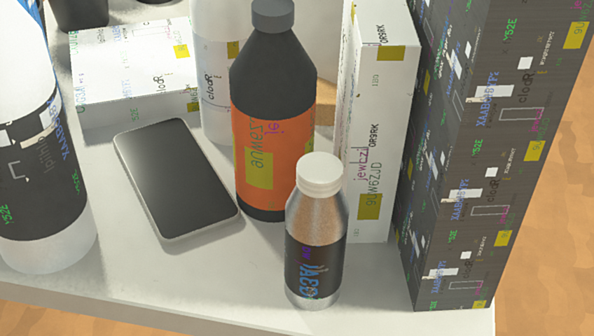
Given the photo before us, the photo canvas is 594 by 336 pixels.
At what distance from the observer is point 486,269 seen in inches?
18.44

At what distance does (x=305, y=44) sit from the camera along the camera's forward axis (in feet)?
2.13

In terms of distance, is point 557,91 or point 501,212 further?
point 501,212

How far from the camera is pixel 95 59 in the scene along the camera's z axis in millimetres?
679

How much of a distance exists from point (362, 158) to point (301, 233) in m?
0.08

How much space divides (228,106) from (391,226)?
7.09 inches

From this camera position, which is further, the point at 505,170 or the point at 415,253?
the point at 415,253

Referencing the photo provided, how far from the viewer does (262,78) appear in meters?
0.47

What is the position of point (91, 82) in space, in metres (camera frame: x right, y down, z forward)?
(-0.201, -0.083, 0.650)

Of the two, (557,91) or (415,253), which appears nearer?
(557,91)

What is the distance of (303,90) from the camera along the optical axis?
1.569ft

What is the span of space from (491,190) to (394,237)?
15.2cm

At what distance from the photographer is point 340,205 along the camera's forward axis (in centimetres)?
43.6

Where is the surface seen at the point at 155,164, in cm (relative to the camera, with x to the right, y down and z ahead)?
(-12.7, -0.3, 59.8)

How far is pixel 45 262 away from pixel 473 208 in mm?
321

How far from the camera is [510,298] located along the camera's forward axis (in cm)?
164.0

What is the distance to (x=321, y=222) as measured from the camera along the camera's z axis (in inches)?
17.06
